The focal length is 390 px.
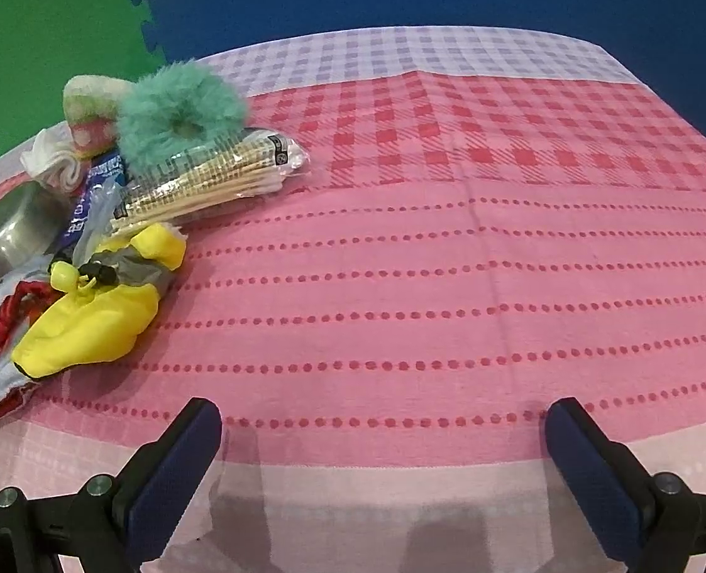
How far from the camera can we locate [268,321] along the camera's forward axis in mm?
152

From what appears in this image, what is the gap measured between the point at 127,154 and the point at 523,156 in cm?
22.9

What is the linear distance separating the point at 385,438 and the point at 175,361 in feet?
0.301

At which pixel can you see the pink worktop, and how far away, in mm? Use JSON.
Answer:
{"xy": [449, 266], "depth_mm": 154}

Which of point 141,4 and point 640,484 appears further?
point 141,4

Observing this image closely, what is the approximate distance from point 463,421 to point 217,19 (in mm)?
508

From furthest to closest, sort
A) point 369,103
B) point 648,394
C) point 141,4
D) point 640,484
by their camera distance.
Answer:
point 141,4, point 369,103, point 648,394, point 640,484

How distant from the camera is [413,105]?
24.8 centimetres

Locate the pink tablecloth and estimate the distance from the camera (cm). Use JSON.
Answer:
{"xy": [512, 253], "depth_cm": 15.3}

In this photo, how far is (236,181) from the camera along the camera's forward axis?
18.4cm

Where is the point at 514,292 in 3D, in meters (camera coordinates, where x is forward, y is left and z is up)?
(0.141, -0.062, -0.002)

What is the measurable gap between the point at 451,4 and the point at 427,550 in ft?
1.664

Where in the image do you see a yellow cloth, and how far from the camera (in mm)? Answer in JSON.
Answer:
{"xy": [91, 322], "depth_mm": 126}

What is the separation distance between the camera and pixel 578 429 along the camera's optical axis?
82 millimetres

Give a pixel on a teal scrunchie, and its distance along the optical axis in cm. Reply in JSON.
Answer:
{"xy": [179, 115], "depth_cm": 19.7}

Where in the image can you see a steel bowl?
(9, 234)

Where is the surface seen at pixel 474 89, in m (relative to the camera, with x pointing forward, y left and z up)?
(0.262, -0.091, 0.152)

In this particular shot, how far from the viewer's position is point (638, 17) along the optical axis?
1.064 feet

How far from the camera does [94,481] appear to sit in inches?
2.55

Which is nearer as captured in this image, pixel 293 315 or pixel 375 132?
pixel 293 315

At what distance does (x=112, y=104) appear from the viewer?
0.207 m

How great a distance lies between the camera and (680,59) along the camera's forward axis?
350mm
